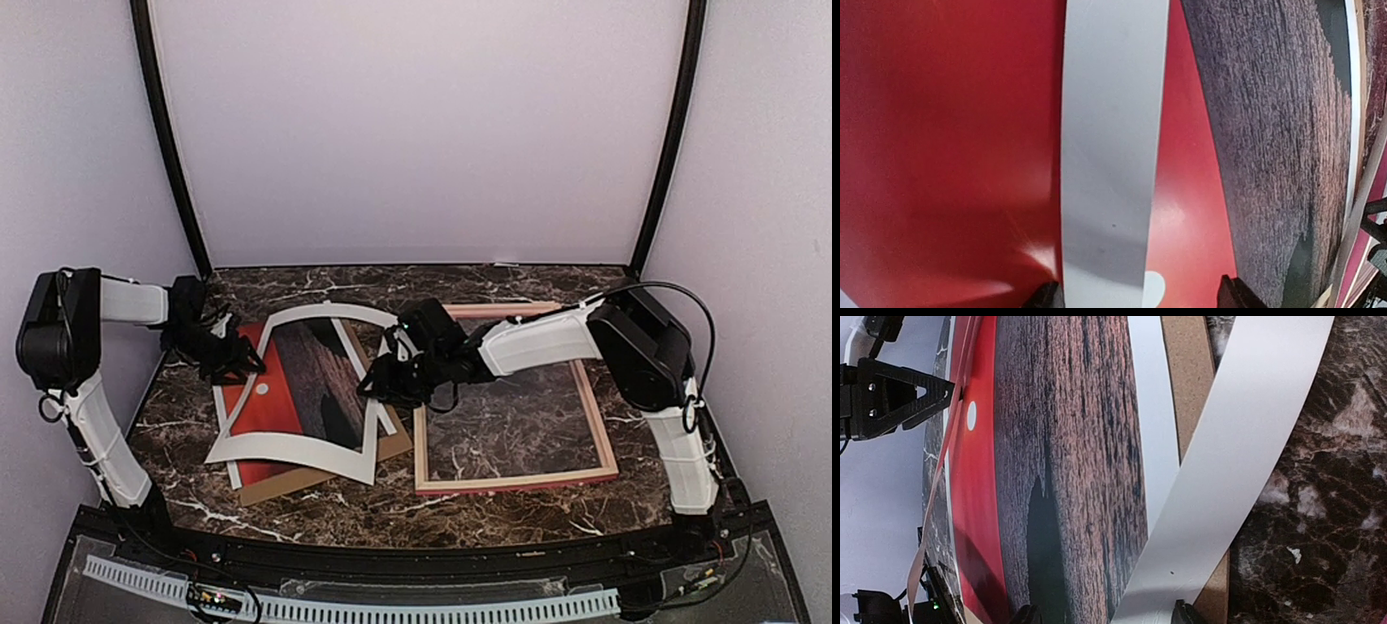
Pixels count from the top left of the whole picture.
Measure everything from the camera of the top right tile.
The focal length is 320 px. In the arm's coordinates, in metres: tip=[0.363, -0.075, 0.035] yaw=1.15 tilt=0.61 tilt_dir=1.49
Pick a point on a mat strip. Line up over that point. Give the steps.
Mat strip: at (1114, 86)
Spot straight below the gripper: (1121, 277)
Gap right in the image ≈ -0.001 m
Gap up in the image ≈ 0.063 m
Image right, in the arm's axes = (cos(yaw), sin(yaw)) = (cos(1.15), sin(1.15)) = (0.408, 0.913)
Image up, in the arm's axes = (-sin(yaw), cos(yaw)) = (-0.913, 0.408)
Move = gap right × image right + gap up × image up = -0.001 × (0.408, 0.913) + 0.063 × (-0.913, 0.408) = (-0.058, 0.025) m
Target = tip + move = (0.363, -0.075) + (-0.058, 0.025) = (0.305, -0.050) m
Distance to move = √((-0.058)² + 0.025²) = 0.063 m
Lined up before moving (within 0.02 m)? 0.063 ≥ 0.02, so no
